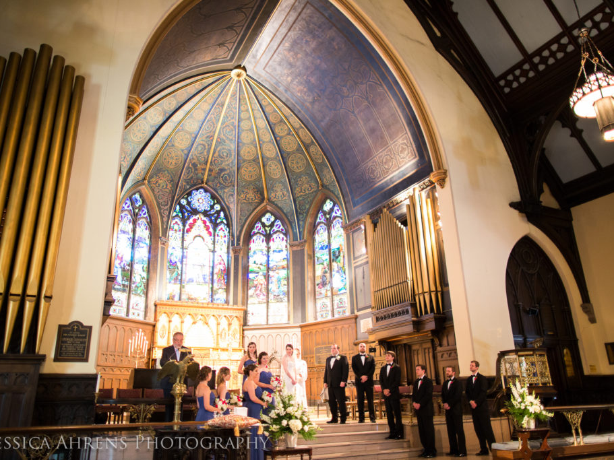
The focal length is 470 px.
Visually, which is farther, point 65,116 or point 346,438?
point 346,438

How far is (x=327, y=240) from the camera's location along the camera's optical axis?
50.6 ft

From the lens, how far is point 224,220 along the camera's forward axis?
54.6ft

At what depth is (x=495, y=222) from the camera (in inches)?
411

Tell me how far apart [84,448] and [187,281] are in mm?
10536

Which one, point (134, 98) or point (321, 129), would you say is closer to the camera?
point (134, 98)

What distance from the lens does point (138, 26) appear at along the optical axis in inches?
289

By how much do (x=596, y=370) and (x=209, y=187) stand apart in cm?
1233

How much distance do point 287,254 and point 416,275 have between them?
6426 mm

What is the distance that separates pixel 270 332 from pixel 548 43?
1077cm

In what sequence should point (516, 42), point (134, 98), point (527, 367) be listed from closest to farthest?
point (134, 98) → point (527, 367) → point (516, 42)

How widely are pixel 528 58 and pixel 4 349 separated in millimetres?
11009

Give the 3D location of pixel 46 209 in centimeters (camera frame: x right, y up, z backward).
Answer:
(-317, 25, -569)

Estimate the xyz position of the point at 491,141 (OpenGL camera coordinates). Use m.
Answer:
(4.38, 2.11, -11.30)

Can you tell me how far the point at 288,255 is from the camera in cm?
1621

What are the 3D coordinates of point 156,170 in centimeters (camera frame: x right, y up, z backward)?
(-480, 192, -1501)

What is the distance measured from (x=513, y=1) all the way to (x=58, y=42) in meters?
8.72

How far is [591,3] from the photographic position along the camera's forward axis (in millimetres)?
9225

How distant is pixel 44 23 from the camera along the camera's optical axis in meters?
6.62

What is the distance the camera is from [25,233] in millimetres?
5483

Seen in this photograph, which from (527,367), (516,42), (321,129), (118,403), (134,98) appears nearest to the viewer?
(118,403)

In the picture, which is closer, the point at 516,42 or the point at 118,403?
the point at 118,403

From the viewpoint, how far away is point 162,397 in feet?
21.8
